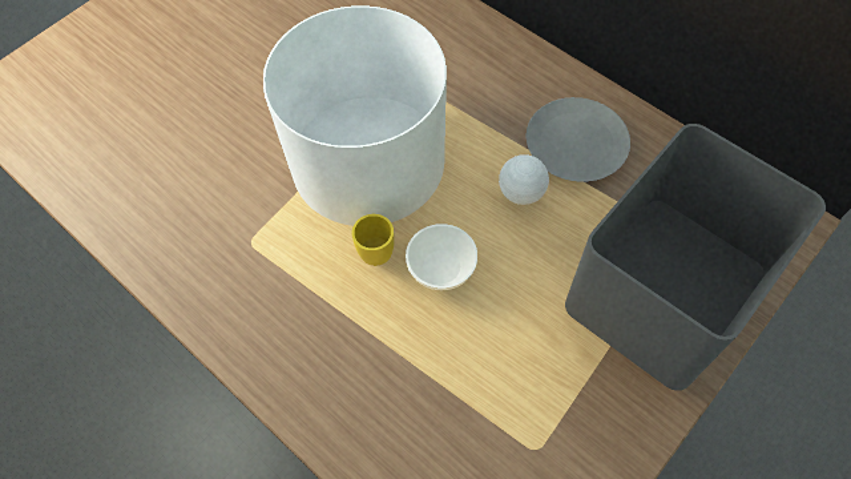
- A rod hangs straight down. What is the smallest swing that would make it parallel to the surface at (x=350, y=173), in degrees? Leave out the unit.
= 1
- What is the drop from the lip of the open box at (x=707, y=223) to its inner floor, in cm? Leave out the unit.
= 15.8
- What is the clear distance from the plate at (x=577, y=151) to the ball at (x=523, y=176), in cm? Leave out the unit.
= 1.7
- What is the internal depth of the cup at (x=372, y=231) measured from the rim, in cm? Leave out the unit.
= 4.8
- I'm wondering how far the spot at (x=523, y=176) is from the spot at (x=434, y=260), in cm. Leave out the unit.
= 15.1
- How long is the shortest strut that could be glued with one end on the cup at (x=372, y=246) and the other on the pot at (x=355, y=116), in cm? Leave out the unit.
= 1.1
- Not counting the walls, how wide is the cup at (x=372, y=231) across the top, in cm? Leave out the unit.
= 4.5
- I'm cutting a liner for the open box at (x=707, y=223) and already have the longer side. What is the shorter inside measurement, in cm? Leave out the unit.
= 16.4
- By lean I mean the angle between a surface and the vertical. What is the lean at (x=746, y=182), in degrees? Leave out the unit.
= 0
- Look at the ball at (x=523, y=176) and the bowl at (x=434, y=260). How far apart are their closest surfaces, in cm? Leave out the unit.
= 7.8
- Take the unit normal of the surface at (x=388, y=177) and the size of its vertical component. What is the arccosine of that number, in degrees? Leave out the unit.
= 89
